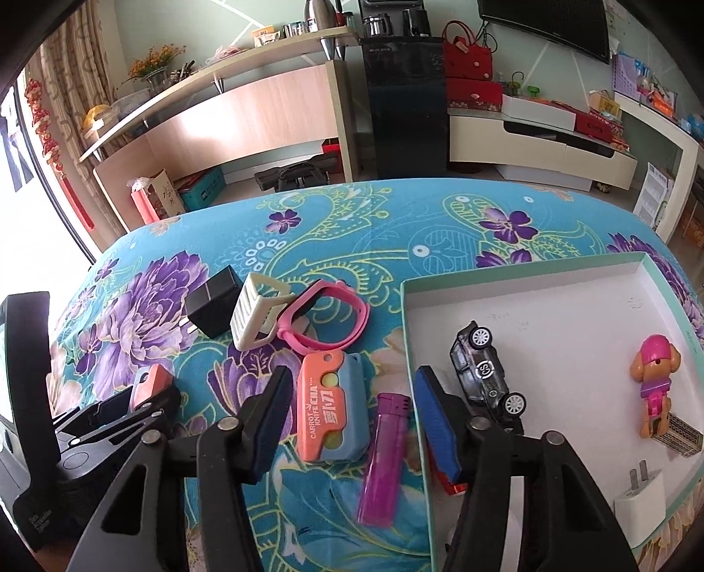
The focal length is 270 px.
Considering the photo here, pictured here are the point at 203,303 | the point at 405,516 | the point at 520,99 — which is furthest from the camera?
the point at 520,99

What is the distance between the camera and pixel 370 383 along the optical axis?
0.168m

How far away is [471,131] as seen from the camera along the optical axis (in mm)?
918

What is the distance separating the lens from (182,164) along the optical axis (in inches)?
47.99

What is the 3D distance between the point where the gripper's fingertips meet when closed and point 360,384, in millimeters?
32

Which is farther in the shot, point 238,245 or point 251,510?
point 238,245

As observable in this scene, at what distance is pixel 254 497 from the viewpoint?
126 millimetres

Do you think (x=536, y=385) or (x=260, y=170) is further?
(x=260, y=170)

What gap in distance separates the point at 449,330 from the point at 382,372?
55 mm

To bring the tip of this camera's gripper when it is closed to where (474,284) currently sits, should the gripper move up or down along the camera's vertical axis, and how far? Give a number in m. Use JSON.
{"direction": "up", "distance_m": 0.050}

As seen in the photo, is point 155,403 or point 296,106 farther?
point 296,106

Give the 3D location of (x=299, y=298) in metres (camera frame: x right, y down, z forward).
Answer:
(-0.034, -0.003, 0.177)

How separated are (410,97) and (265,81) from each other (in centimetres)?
67.4

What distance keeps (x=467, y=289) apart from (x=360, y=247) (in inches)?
4.20

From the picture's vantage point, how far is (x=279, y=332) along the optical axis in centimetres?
17.0

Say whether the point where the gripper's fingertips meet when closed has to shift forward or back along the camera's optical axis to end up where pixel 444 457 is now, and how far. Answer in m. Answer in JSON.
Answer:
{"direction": "back", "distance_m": 0.059}

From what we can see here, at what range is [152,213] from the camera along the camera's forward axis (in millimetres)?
1035

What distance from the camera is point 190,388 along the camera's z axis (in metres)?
0.180

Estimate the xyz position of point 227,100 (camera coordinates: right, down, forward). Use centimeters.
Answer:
(-61.0, -100.2, 95.5)

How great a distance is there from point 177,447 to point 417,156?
123.6 cm

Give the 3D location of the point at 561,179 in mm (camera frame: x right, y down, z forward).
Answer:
(1145, -672, 1020)

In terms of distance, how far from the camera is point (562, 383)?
135 mm

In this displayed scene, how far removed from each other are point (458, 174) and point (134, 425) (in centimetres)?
143.4

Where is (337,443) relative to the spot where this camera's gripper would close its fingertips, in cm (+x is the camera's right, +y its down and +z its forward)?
(-0.8, 4.0, 0.3)

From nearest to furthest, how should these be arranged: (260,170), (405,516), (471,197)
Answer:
1. (405,516)
2. (471,197)
3. (260,170)

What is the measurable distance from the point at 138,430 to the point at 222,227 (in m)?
0.279

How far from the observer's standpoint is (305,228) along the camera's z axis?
0.274 meters
